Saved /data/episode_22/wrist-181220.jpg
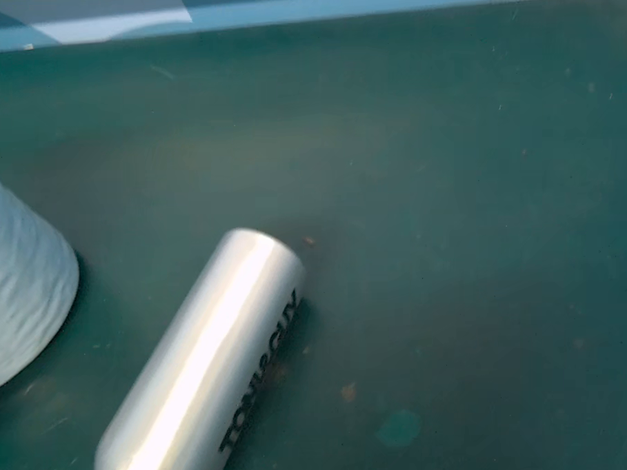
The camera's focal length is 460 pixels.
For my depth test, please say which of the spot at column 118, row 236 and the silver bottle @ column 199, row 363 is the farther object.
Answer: the spot at column 118, row 236
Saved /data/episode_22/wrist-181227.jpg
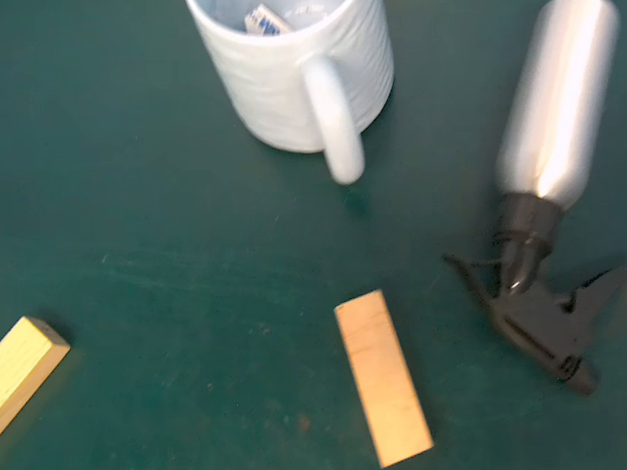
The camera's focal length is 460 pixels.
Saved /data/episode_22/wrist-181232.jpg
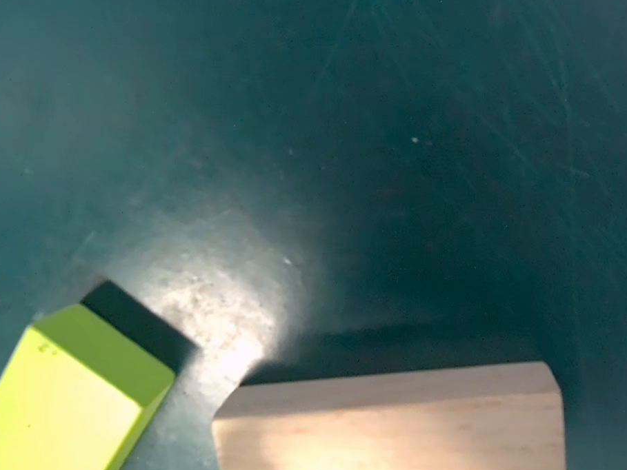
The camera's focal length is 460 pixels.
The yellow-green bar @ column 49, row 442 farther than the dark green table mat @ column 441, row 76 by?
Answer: 2.3cm
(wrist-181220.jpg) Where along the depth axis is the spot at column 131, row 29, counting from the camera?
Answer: 42.2cm
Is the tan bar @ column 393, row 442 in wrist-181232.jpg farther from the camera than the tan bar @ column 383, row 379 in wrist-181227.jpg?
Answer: no
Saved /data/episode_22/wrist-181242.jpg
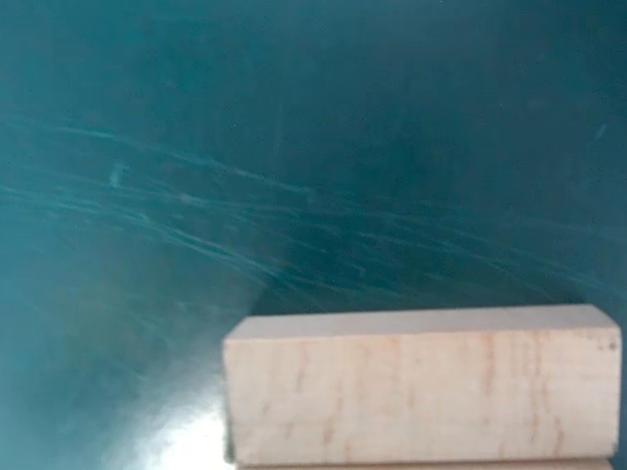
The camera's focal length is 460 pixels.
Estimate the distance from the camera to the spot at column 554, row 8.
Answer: 8.5cm
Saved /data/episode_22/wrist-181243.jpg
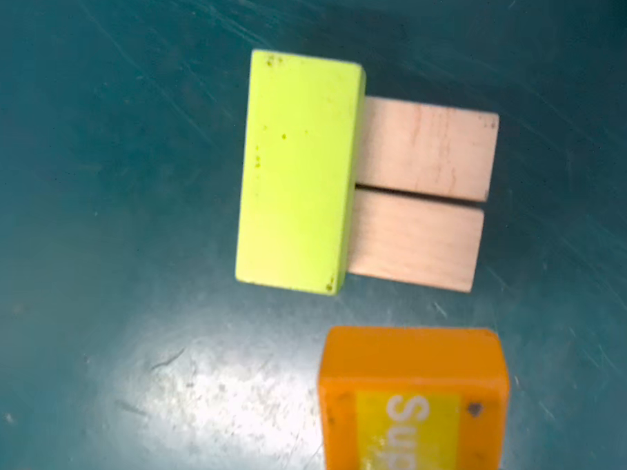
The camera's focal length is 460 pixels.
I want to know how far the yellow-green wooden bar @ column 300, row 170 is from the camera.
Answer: 13.1cm
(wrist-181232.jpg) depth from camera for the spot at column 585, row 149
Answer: 9.0cm
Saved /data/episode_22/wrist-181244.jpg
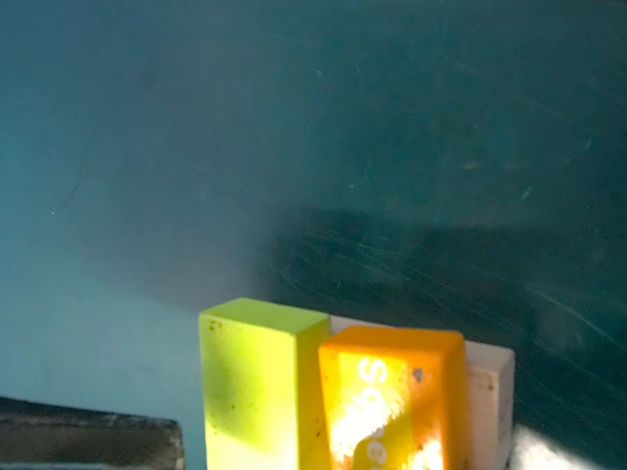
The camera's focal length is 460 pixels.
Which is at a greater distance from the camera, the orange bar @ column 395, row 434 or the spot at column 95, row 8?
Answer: the spot at column 95, row 8
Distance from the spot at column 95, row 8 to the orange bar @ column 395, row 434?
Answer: 16.7cm
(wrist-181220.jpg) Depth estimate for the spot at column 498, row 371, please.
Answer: 21.3cm
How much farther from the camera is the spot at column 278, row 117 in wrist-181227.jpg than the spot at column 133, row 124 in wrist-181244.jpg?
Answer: 8.3cm
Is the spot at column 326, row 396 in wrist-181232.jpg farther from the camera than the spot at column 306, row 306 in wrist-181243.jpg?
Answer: no
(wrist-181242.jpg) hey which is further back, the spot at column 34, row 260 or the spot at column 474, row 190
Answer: the spot at column 34, row 260
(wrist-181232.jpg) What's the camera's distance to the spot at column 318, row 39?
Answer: 10.0cm
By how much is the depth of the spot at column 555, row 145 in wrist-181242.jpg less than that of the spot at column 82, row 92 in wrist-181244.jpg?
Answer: 10.0cm
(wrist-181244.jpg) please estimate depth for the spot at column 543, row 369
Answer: 9.8cm
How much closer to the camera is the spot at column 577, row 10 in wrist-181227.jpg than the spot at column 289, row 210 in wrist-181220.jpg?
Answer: 6.3cm
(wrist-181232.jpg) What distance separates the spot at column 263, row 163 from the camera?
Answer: 10.8cm
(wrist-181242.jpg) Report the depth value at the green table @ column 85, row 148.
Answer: 10.8cm
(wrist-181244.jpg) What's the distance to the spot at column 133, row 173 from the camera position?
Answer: 17.6cm
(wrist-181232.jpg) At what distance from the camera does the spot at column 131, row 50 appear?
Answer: 11.1cm
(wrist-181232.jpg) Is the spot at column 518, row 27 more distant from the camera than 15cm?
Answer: no
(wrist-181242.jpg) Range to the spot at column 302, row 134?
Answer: 9.8cm
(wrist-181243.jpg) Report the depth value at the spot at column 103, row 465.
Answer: 19.1cm
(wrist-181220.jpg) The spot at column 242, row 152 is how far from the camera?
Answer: 32.7cm
